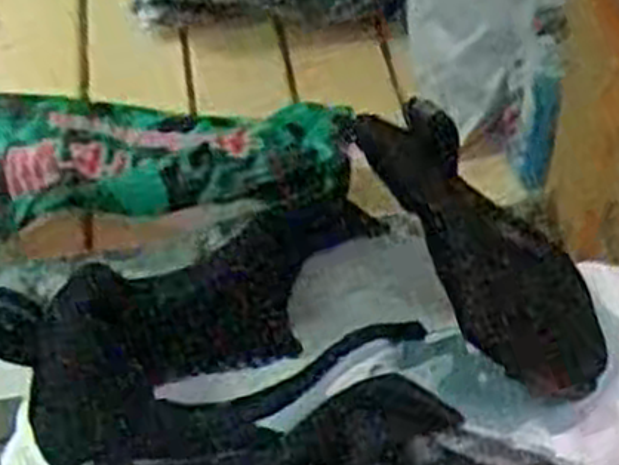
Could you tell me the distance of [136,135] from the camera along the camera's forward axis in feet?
3.434

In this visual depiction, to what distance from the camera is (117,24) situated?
132.6 centimetres

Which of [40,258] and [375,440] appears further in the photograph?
[40,258]

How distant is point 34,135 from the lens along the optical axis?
106.0 centimetres

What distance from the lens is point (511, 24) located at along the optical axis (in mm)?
1050

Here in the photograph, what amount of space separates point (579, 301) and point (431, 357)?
0.164ft

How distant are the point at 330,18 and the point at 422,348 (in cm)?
92.1

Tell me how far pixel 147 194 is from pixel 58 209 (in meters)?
0.076

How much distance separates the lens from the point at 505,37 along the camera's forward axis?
1.055m

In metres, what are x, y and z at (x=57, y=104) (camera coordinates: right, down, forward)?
(-0.226, -0.113, 1.088)

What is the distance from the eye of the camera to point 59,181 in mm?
1001

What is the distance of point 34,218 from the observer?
1002mm

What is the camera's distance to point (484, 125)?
1082 mm

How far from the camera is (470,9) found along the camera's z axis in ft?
3.625

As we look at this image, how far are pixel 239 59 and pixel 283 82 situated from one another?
52 mm

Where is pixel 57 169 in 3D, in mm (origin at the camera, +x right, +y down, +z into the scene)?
(-210, -51, 1002)

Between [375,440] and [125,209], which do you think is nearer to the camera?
[375,440]

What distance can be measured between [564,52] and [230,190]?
304 millimetres

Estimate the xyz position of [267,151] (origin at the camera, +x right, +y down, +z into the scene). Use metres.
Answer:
(-0.034, -0.065, 0.966)

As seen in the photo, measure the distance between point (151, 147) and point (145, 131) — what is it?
0.035 meters
